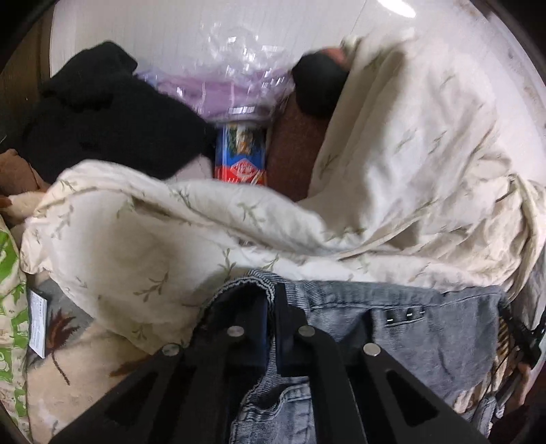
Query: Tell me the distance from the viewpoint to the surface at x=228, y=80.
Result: 193 millimeters
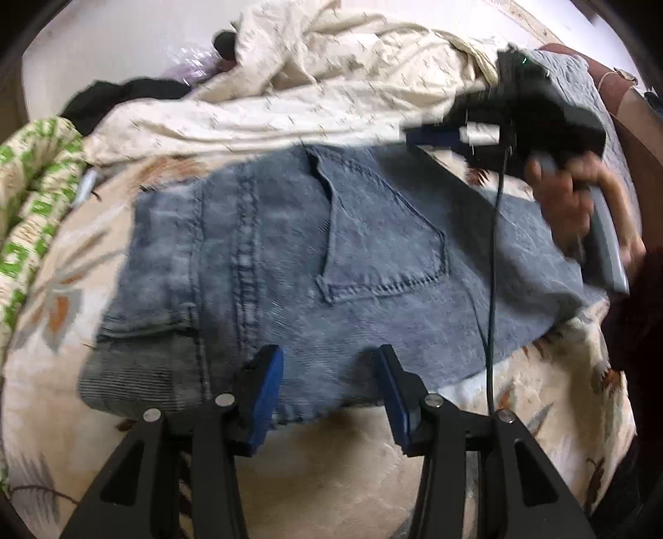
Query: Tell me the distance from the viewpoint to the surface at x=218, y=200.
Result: 155 millimeters
